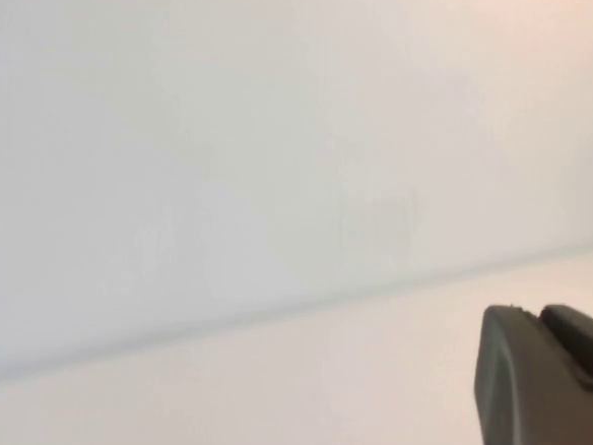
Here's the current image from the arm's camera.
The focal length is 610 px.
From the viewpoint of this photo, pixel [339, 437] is 56 cm away.
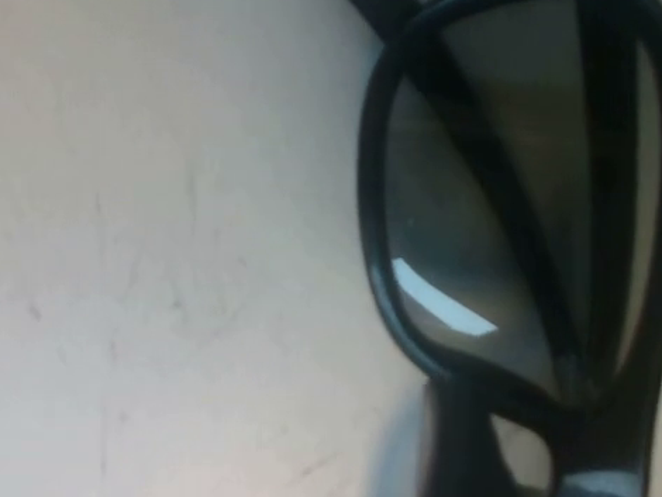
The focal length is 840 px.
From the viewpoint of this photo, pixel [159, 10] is 13 cm away.
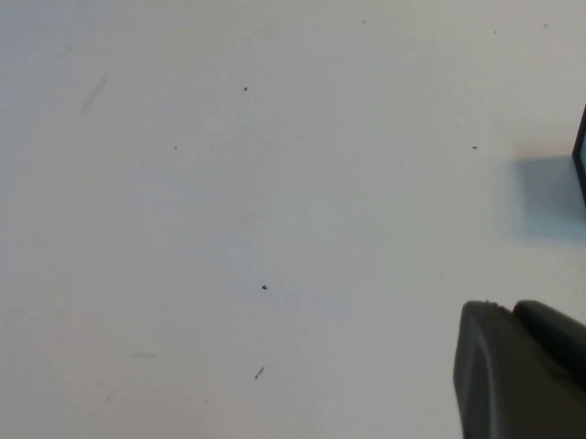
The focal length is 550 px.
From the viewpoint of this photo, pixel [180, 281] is 27 cm away.
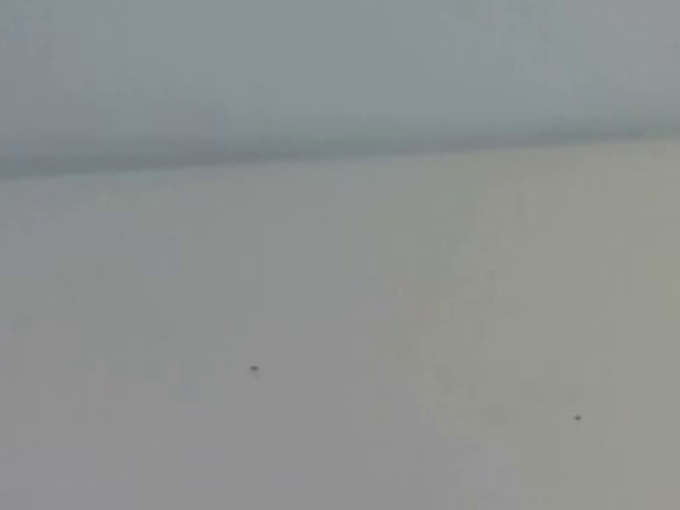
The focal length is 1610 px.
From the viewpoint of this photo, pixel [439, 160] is 70 cm away.
